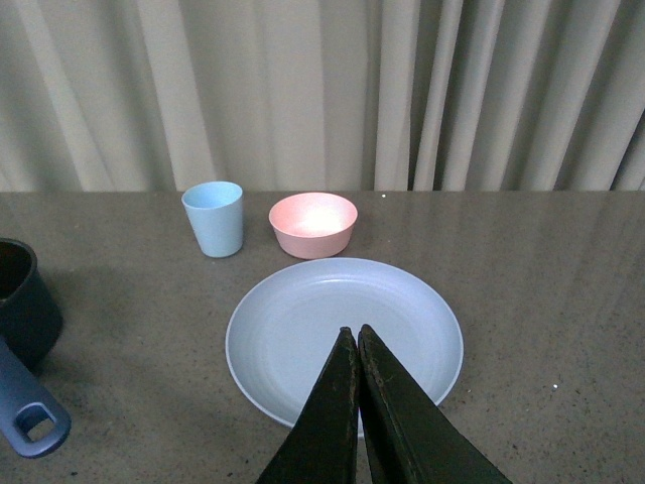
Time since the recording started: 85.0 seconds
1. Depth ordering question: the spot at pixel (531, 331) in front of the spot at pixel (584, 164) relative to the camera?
Yes
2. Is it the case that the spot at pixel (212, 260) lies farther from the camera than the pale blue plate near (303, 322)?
Yes
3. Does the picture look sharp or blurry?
Mostly sharp
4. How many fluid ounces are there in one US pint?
16 fluid ounces
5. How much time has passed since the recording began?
85.0 seconds
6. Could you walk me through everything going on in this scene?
A large pale plate sits on a dark grey-brown surface, with a light blue cup and a pink bowl behind it. At the left edge there is a dark, pot-like container with a blue handle-like piece in front of it, and the dark tips of a gripper reach in from the bottom. Pale grey curtains hang across the background.
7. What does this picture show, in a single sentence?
It shows a robot gripper's view of a pale plate, a blue cup, a pink bowl and a dark container on a dark surface in front of light curtains.
